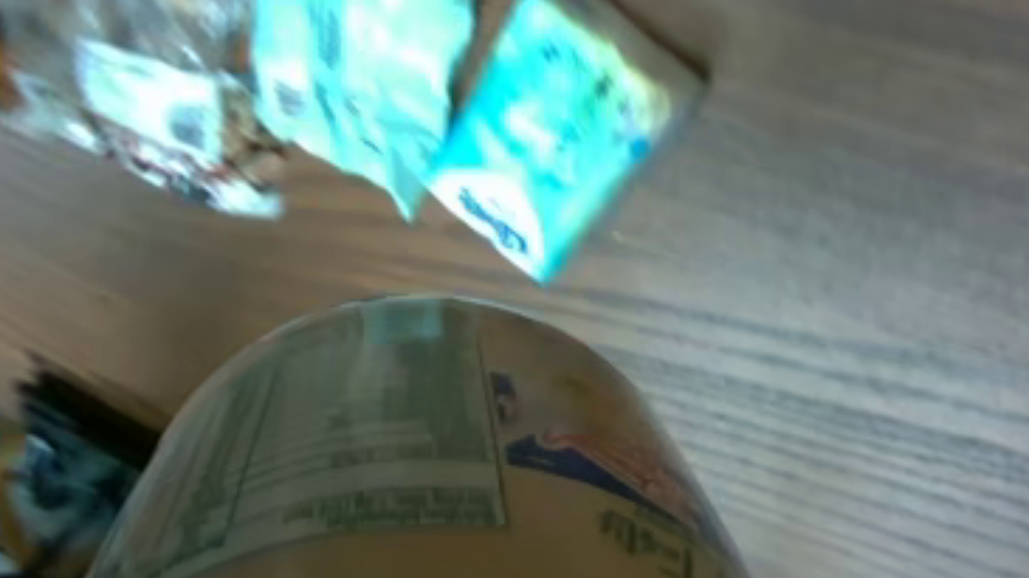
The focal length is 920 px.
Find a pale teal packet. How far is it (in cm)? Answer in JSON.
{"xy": [582, 100], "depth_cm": 24.4}
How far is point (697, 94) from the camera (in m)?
0.247
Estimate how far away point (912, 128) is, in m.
0.229
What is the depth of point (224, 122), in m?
0.326
